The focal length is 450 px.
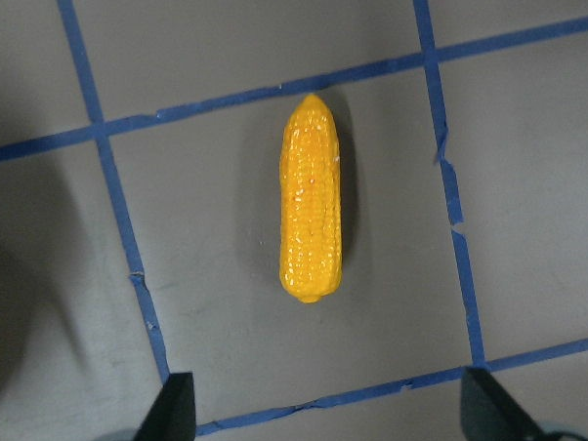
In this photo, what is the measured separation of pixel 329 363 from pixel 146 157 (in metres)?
0.207

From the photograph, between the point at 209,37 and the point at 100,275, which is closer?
the point at 209,37

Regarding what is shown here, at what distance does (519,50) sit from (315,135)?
161mm

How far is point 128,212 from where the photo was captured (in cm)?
32.7

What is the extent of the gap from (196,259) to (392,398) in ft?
0.619

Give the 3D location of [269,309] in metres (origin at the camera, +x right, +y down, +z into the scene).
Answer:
(-0.019, 0.068, 0.343)

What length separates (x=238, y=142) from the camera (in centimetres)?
32.2

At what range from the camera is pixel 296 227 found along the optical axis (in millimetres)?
297

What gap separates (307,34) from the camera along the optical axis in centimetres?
31.2

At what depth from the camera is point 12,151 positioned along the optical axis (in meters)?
0.316

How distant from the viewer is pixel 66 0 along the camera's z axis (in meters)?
0.301

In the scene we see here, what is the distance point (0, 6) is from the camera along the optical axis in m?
0.300

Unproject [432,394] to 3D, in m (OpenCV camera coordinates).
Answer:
(0.110, 0.138, 0.359)

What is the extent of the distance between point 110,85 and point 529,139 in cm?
30.1

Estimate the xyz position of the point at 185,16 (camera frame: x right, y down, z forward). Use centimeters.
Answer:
(-7.4, -14.0, 30.6)

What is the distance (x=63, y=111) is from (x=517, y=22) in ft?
1.062

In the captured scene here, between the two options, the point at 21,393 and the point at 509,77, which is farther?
the point at 21,393

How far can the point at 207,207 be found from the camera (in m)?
0.329

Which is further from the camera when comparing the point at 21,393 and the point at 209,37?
the point at 21,393

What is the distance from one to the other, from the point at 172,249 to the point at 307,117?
137 mm

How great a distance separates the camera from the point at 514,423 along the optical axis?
4.45 inches
